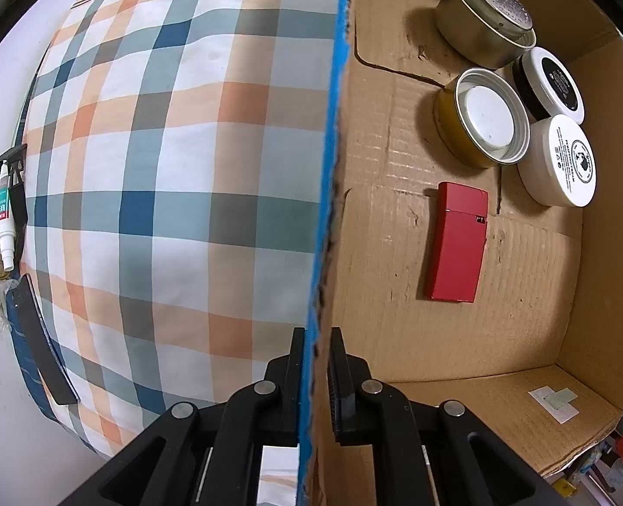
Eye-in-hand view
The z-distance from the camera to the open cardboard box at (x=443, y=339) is 15.7 cm.
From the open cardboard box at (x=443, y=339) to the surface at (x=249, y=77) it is 21.4 cm.
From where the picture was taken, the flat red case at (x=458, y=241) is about 13.9 cm away.
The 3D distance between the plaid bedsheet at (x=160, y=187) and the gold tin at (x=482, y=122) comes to 20.7 cm.
